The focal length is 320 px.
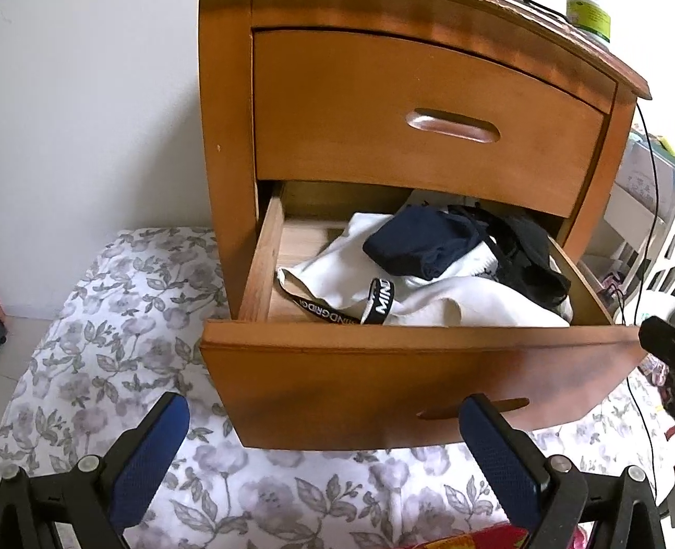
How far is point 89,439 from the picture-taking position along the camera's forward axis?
307 millimetres

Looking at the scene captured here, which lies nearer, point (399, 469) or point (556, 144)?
point (556, 144)

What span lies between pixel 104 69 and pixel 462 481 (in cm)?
102.1

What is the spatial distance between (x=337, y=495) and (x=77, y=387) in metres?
0.431

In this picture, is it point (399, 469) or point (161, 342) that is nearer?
point (399, 469)

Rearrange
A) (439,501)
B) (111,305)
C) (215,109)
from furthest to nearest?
(111,305)
(439,501)
(215,109)

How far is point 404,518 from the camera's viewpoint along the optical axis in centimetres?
29.2

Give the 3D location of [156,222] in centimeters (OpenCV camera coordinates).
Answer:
(-46.8, -14.5, 73.2)

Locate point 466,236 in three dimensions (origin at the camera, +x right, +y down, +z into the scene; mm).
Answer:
(122, -38, 285)

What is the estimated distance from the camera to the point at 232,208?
0.312 metres

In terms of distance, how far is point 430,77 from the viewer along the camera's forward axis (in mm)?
242

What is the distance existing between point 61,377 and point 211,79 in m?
0.512

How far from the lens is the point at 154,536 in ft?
0.762

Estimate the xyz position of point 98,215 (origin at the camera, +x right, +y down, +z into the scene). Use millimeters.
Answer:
(-656, -182, 699)

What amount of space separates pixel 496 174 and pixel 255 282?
26.6 cm

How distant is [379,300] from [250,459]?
0.296 m

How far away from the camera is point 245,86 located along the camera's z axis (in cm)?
23.8

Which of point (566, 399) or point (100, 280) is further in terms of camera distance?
point (100, 280)

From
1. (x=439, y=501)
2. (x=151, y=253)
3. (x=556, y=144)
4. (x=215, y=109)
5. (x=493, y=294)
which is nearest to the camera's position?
(x=493, y=294)

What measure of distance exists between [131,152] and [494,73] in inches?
29.33

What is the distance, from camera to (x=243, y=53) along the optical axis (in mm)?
217

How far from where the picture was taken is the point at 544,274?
263 mm

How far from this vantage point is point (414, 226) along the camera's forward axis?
0.306 m
